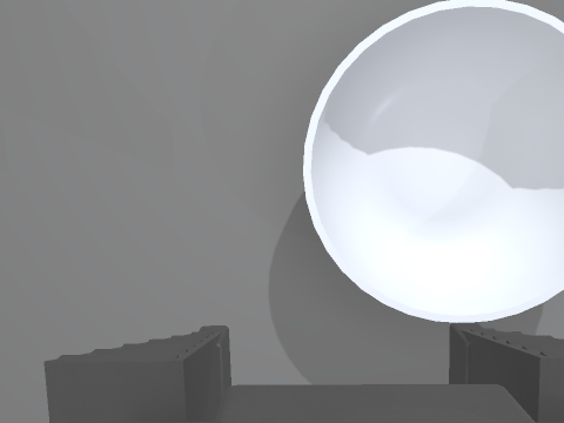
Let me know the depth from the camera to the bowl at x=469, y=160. Roughly 0.206 meters.
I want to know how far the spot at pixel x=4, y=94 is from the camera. Around 0.216 meters.
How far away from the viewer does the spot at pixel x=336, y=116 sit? That's 0.191 meters.
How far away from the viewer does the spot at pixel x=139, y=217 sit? Depth: 0.220 meters.
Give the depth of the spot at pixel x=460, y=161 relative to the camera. Somewhere near 0.206 meters.
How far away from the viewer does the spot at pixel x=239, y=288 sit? I'd estimate 0.222 meters.
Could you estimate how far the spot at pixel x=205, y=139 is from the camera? 0.214 meters.
